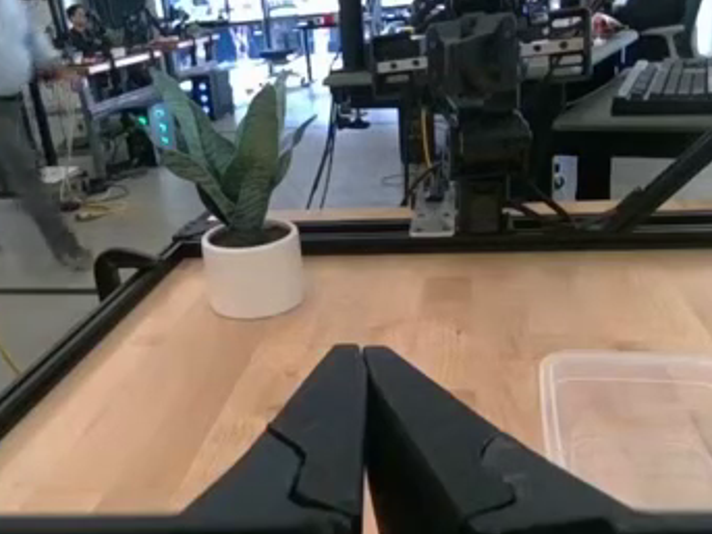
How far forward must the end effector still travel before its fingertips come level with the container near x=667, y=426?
26.6 centimetres from the fingertips.
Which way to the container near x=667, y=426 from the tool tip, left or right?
Right, I think.
